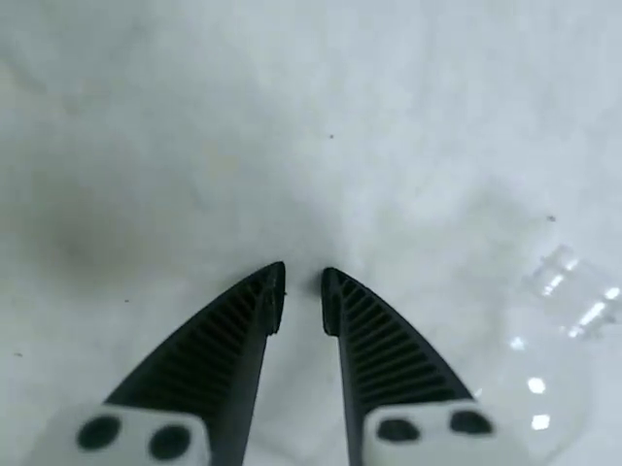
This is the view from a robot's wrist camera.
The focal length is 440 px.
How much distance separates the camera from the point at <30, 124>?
Maybe 11.6 centimeters.

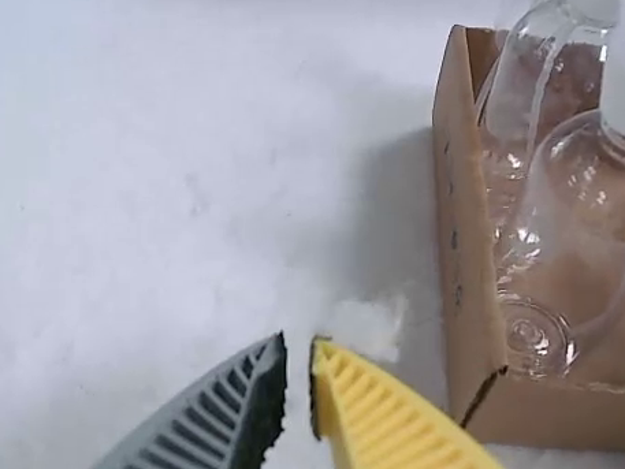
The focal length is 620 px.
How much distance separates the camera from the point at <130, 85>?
Maybe 26.5 centimeters.

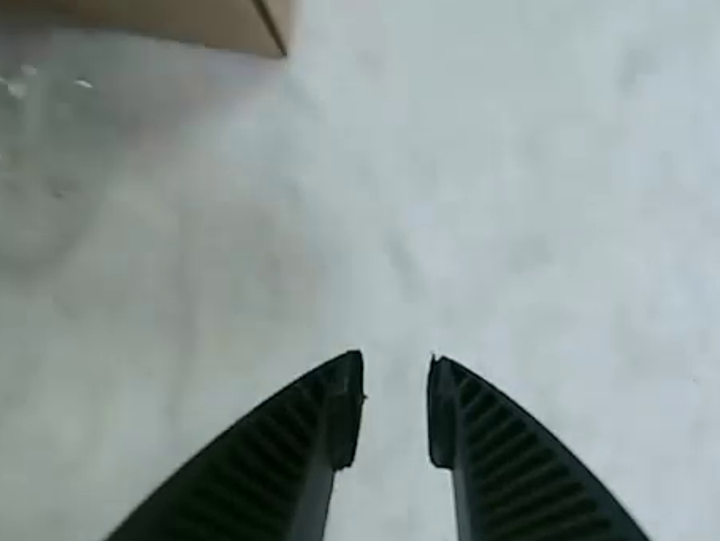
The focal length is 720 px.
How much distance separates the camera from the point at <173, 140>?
Maybe 19.4 centimeters.

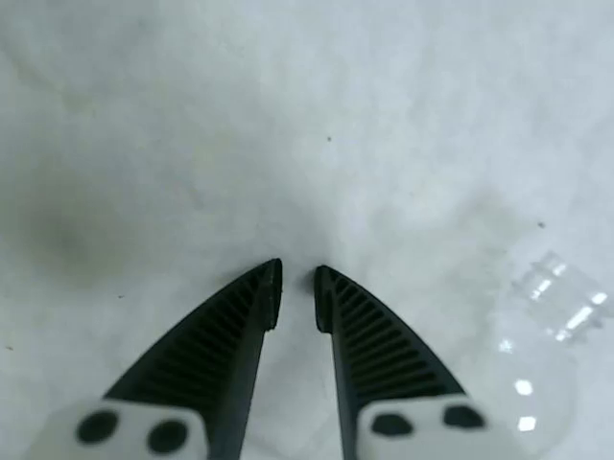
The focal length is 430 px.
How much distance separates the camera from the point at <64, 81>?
Maybe 11.2 centimeters.

